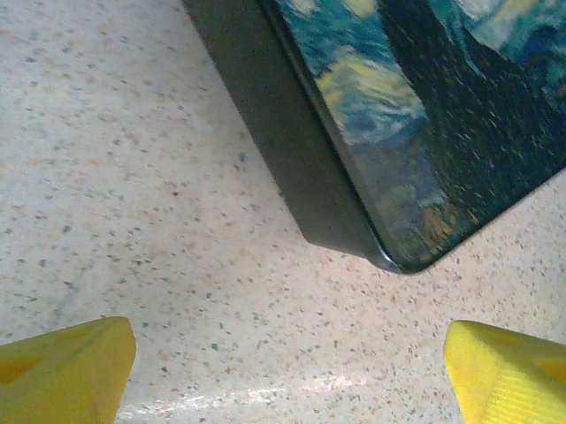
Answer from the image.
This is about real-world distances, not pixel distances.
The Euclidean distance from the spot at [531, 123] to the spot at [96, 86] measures 199 millimetres.
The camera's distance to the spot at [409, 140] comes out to 123 millimetres.
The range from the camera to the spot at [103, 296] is 172 millimetres.
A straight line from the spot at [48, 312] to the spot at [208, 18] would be 159 millimetres long.
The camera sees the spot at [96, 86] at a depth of 169 millimetres.
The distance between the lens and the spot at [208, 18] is 156 millimetres.
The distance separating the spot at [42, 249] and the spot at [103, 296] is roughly 36 millimetres.
